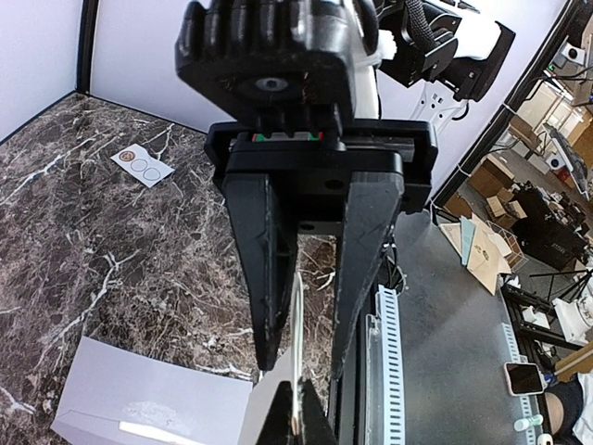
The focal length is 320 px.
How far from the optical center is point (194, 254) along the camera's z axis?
0.462 m

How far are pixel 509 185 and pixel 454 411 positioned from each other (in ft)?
11.794

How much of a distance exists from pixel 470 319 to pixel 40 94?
108.3 centimetres

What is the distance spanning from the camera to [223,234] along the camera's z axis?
1.678 ft

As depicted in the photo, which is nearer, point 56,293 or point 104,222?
point 56,293

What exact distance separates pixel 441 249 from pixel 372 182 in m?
0.696

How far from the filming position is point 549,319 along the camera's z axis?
681 millimetres

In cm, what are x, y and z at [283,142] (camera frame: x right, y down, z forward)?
(-0.2, -3.4, 12.8)

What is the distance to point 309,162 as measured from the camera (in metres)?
0.122

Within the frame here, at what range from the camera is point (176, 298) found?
40.3 centimetres

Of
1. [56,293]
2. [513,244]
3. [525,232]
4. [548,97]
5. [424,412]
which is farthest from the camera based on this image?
[548,97]

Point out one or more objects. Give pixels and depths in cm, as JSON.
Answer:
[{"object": "envelope", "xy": [148, 389], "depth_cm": 30.6}]

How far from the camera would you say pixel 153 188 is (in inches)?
20.43

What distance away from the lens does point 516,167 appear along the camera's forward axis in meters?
3.417

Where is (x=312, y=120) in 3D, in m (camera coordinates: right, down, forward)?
(0.010, -0.041, 0.121)

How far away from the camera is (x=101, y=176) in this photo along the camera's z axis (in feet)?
1.610

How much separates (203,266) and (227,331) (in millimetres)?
106

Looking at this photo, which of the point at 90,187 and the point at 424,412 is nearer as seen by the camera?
the point at 424,412
